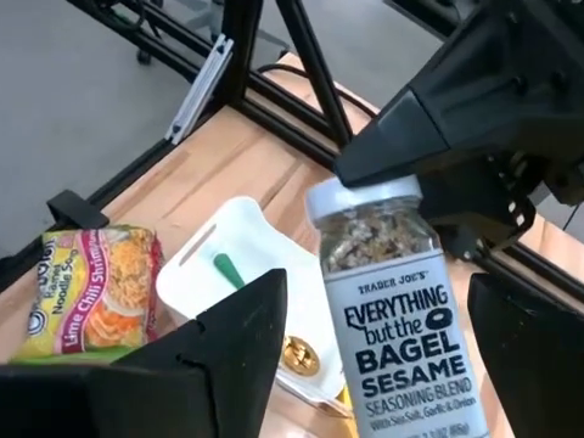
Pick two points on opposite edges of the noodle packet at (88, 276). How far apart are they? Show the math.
Actual size ~ 12.3 cm
Edges: (88, 229), (88, 354)
Size in pixels = 354 - 229 = 125 px
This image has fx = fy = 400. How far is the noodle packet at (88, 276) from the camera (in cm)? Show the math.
Distance = focal length * actual size / size in pixels = 400 * 12.3 / 125 = 39.4 cm
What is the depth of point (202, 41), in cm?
60.6
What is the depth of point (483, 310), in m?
0.096
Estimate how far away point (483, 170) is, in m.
0.188
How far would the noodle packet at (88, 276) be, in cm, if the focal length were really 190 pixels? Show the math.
Distance = focal length * actual size / size in pixels = 190 * 12.3 / 125 = 18.7 cm
